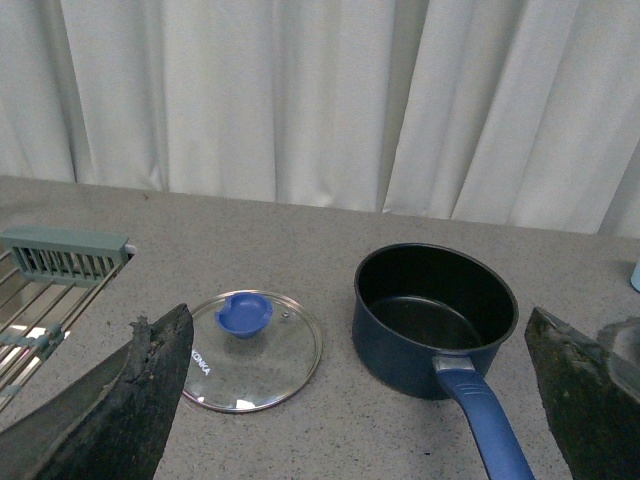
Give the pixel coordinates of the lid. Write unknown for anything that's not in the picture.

(x=291, y=371)

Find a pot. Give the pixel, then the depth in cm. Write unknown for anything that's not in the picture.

(x=400, y=361), 37.8 cm

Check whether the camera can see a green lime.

no

